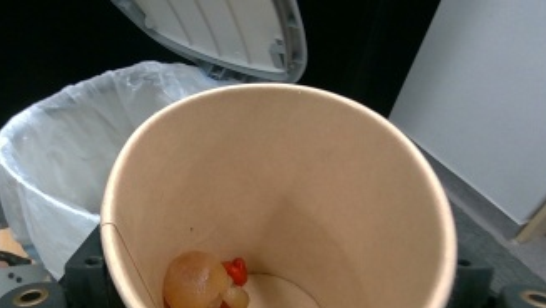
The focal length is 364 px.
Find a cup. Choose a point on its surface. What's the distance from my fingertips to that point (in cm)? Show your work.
Where the fingertips would meet: at (254, 229), depth ≈ 11.2 cm
Cup: at (340, 193), depth ≈ 11.1 cm
Forward = object depth - fingertip depth = 11.1 - 11.2 = -0.1 cm
Right of the fingertips ≈ 2.6 cm
Down from the fingertips ≈ -1.1 cm
Straight-line distance = √(forward² + right² + down²) = √((-0.1)² + 2.6² + (-1.1)²) = 2.8 cm
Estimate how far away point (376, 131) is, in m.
0.088
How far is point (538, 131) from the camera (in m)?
1.205
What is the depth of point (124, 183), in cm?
8.0
